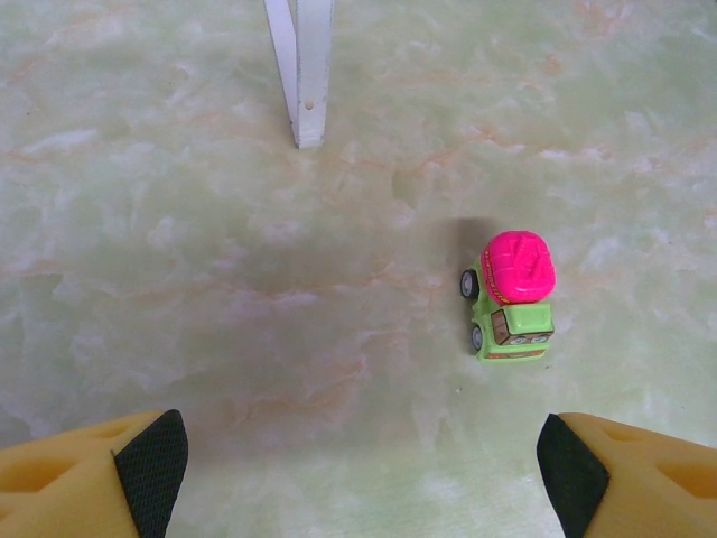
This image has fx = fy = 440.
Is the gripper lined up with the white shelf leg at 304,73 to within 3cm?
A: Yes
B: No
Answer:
B: No
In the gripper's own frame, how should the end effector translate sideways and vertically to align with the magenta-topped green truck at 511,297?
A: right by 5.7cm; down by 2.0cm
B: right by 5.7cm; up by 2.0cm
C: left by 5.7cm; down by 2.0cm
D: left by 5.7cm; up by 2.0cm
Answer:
A: right by 5.7cm; down by 2.0cm
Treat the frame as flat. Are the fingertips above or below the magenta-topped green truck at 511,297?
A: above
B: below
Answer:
B: below
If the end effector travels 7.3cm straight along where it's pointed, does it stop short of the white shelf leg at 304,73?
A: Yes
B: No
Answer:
A: Yes
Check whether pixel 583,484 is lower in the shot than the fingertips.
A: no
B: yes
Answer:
B: yes
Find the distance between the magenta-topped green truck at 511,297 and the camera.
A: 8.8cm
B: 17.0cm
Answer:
B: 17.0cm
